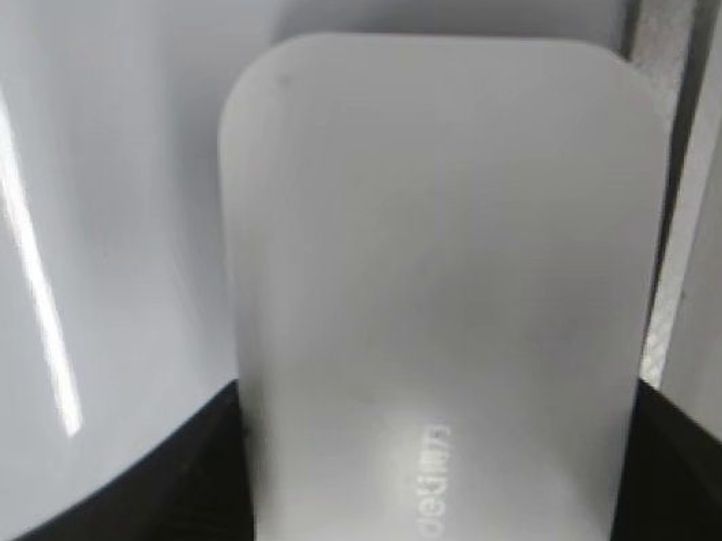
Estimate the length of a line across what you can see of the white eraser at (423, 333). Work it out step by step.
Physical size ≈ 6.0 cm
Edges: (238, 333), (642, 333)
Size in pixels = 642 − 238 = 404 px
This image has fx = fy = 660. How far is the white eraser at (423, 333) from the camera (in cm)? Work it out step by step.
Depth = focal length × physical size ÷ size in pixels = 660 × 6.0 ÷ 404 = 9.8 cm
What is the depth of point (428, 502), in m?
0.106
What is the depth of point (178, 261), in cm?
13.5
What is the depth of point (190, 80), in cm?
11.9
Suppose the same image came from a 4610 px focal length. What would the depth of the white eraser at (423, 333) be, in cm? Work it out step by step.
Depth = focal length × physical size ÷ size in pixels = 4610 × 6.0 ÷ 404 = 68.5 cm
